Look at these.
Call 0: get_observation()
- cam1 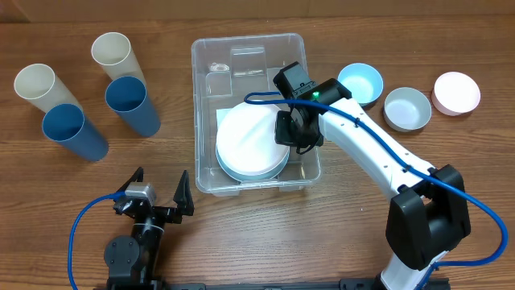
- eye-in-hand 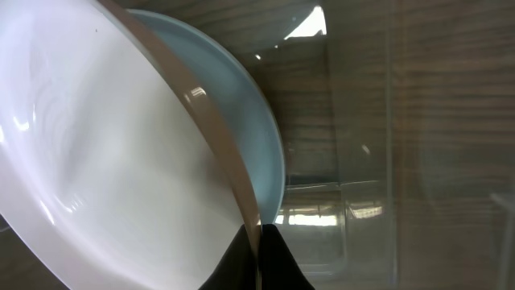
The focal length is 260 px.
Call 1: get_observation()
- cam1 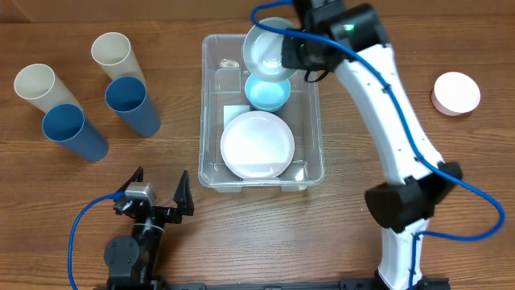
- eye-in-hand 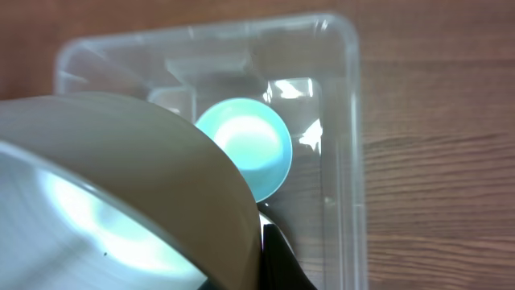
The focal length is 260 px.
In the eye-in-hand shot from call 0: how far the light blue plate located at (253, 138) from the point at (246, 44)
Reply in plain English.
Looks like 0.061m.
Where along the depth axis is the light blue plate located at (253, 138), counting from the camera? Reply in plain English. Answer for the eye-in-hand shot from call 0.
About 0.178m.
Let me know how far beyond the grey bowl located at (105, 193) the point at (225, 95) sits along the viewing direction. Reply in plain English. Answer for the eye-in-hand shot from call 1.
Estimated 0.310m.
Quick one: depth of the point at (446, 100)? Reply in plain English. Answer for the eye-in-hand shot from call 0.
0.156m or so.
